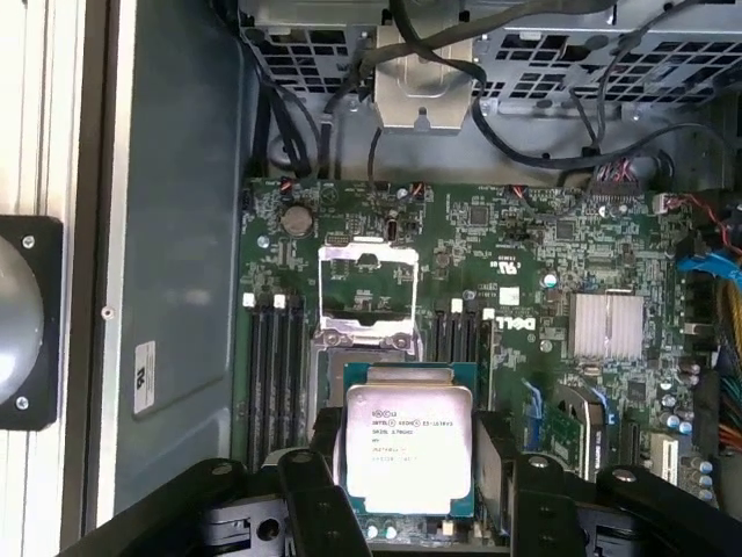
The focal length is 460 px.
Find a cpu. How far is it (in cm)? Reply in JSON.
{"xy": [408, 434], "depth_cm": 14.8}
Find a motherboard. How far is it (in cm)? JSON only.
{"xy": [546, 250], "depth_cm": 30.7}
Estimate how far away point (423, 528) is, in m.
0.31
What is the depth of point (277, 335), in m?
0.31
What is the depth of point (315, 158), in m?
0.33
